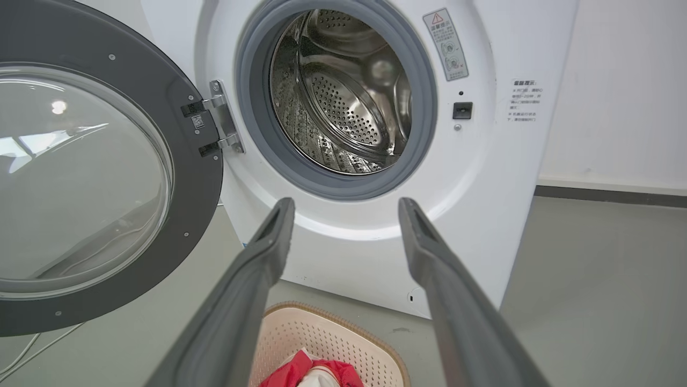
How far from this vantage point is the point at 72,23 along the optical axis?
1.023 ft

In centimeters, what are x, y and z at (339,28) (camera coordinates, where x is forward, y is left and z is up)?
(69.2, 0.4, 42.6)

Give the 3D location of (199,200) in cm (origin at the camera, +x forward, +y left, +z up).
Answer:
(48.4, 25.8, -1.8)

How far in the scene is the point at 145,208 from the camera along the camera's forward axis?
0.418 metres

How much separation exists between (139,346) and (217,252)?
0.335m

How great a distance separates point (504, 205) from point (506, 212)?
0.47 inches

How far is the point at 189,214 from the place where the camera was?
0.475 meters

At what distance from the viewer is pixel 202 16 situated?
40.2 centimetres

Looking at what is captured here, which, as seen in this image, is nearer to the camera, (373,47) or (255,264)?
(255,264)

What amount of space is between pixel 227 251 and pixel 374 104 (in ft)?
2.252

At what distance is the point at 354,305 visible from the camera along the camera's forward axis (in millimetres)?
656

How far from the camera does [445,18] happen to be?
296 millimetres

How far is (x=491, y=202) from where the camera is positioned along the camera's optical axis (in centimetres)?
37.2

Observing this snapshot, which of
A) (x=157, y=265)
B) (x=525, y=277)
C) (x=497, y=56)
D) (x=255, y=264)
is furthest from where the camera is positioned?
(x=525, y=277)

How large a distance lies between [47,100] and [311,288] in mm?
622

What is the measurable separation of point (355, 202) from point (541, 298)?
1.679 ft

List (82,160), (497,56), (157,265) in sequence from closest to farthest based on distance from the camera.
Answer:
(497,56)
(82,160)
(157,265)

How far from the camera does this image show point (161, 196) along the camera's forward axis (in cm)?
42.9

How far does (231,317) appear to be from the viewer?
0.214 feet

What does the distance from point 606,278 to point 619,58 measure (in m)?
0.565

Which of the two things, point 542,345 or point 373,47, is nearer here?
point 542,345

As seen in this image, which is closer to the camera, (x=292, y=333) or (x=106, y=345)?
(x=292, y=333)

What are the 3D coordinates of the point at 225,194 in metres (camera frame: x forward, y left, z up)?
(0.608, 0.265, -0.009)
